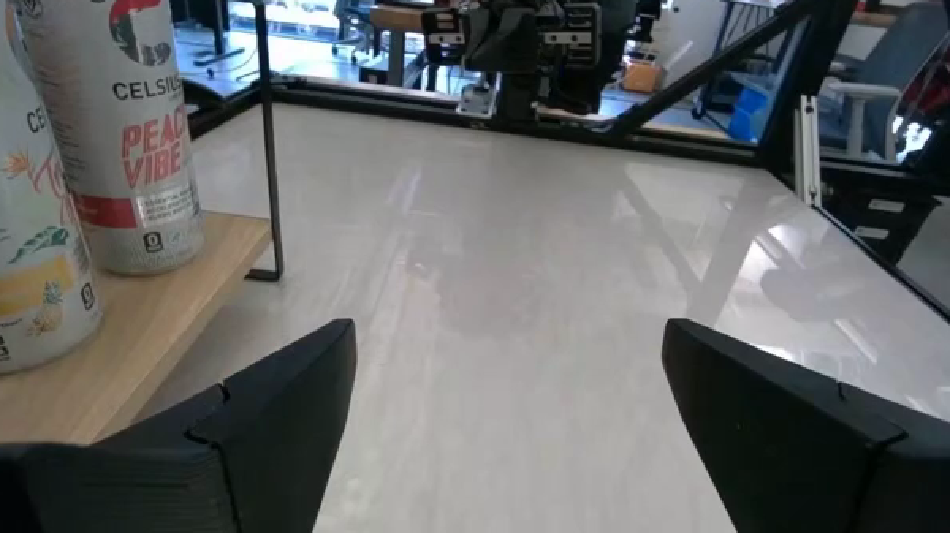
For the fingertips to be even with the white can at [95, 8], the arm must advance 0.129 meters.
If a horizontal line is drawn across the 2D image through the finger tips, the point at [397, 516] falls below it.
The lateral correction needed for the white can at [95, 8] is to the left.
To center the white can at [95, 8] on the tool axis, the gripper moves 0.159 meters to the left and 0.078 meters up.
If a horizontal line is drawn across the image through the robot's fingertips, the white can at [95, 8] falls above it.
